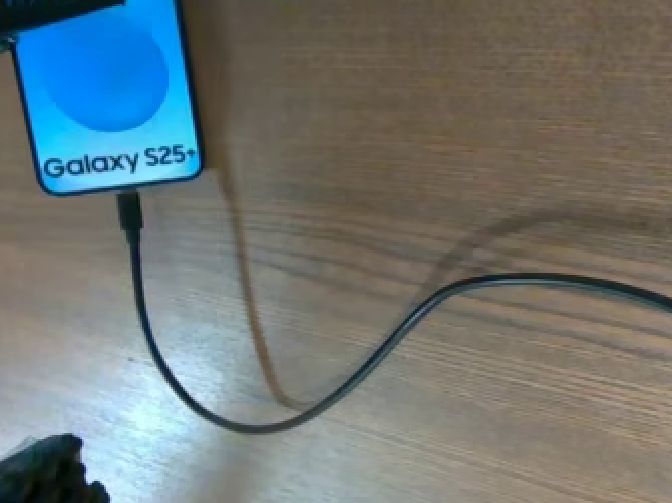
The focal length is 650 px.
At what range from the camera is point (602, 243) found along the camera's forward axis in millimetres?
241

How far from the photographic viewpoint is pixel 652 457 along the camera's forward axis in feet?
0.804

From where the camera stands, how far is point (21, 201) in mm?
436

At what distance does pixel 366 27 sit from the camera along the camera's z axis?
0.279 metres

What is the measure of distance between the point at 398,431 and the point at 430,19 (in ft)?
0.614

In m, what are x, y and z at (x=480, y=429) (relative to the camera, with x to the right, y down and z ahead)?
(0.064, 0.079, 0.285)

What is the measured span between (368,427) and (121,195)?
0.583ft

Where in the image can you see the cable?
(293, 421)

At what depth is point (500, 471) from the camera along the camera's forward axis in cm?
28.3

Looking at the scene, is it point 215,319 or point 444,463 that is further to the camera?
point 215,319

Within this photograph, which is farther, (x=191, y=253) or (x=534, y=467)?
(x=191, y=253)

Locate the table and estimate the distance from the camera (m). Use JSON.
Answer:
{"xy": [470, 409], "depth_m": 0.286}

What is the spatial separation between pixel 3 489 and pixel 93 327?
0.357m

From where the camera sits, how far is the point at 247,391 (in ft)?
1.173

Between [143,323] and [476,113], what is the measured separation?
0.748 ft

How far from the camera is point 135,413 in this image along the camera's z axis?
1.356ft

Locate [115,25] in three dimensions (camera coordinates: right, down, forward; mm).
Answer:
(-103, -107, 316)

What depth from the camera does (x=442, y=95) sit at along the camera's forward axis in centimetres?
26.6
